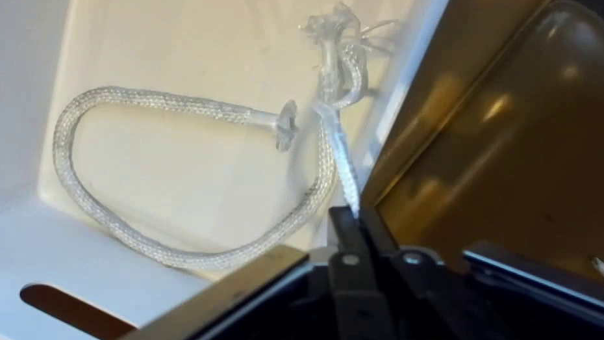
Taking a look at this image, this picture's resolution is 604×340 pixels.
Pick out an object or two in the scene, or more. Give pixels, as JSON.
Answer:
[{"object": "thin white cord", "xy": [342, 162]}]

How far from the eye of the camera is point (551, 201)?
376mm

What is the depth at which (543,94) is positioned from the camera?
35.5 centimetres

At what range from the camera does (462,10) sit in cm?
35.1

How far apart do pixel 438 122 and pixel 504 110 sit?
47mm

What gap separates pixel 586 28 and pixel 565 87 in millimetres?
40

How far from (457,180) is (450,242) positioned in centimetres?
5.3

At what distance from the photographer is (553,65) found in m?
0.350

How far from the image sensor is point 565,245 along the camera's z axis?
1.262ft

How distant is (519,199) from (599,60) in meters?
0.110

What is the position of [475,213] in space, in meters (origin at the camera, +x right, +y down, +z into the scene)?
(0.137, 0.035, 0.386)

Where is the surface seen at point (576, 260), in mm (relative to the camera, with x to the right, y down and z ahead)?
(216, 72, 387)

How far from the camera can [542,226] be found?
1.254ft

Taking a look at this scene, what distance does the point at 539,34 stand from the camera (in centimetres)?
34.7

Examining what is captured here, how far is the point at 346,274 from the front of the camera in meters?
0.114
